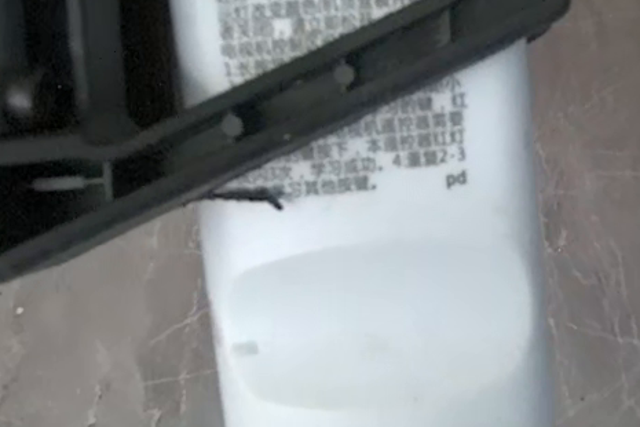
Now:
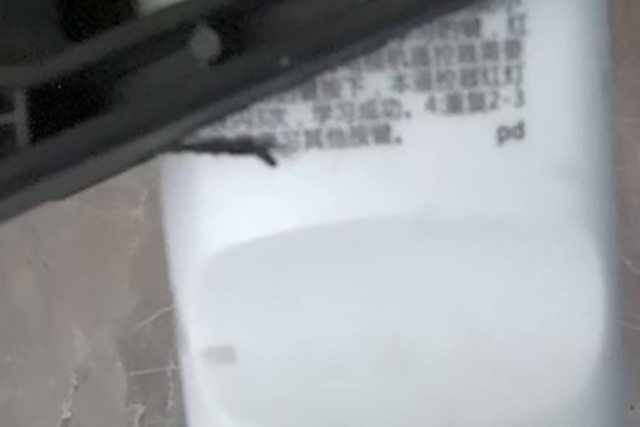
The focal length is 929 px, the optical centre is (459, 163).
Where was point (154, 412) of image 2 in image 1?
[169, 416]
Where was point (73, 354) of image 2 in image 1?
[96, 368]
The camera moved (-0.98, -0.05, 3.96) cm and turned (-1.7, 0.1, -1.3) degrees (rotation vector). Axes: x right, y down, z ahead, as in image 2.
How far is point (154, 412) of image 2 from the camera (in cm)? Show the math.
In image 1: (169, 416)
Lens distortion: small, but non-square pixels can throw off triangulation
Depth by eye: about 26.8 cm
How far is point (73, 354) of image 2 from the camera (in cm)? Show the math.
In image 1: (96, 368)
Lens distortion: small, but non-square pixels can throw off triangulation
Depth by eye: about 27.9 cm
